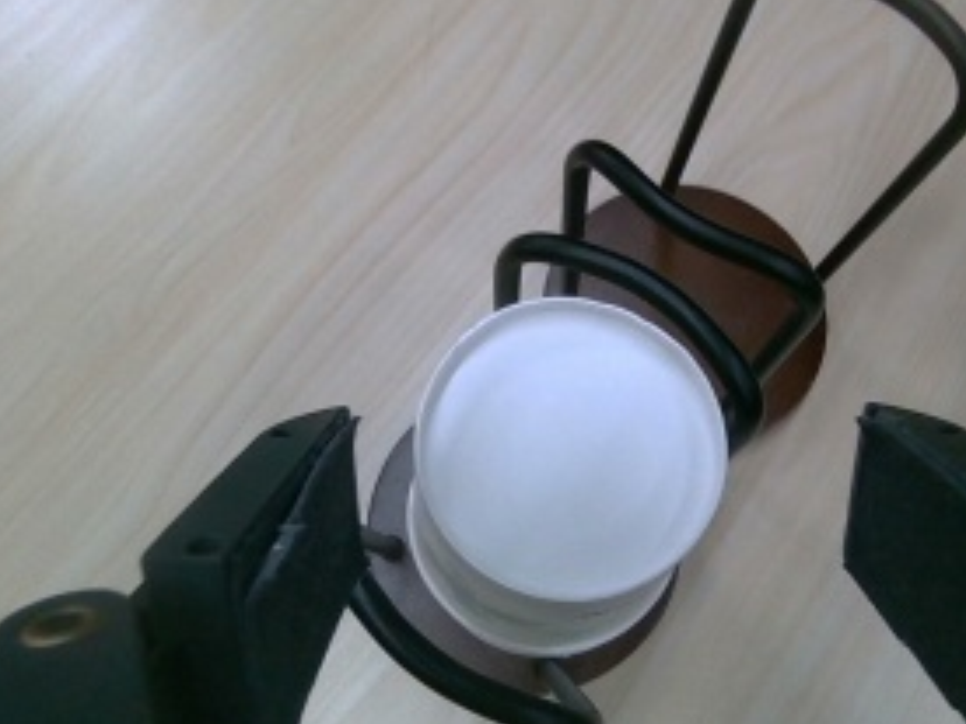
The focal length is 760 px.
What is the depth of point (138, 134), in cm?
31.1
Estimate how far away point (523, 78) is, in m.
0.326
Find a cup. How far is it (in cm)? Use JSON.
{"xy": [572, 435], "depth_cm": 13.0}
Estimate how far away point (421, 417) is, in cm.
13.0
